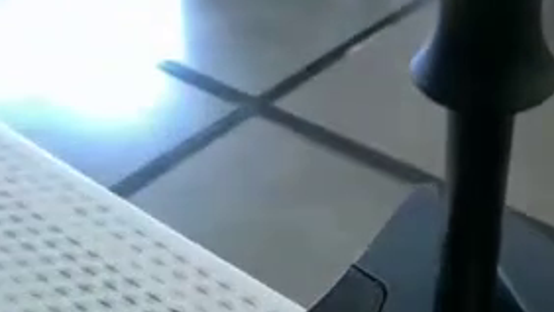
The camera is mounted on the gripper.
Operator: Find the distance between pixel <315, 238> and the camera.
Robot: about 172 cm
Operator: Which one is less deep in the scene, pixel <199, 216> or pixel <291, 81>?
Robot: pixel <199, 216>
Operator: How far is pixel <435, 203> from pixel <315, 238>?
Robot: about 164 cm
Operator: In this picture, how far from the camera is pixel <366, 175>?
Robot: about 190 cm
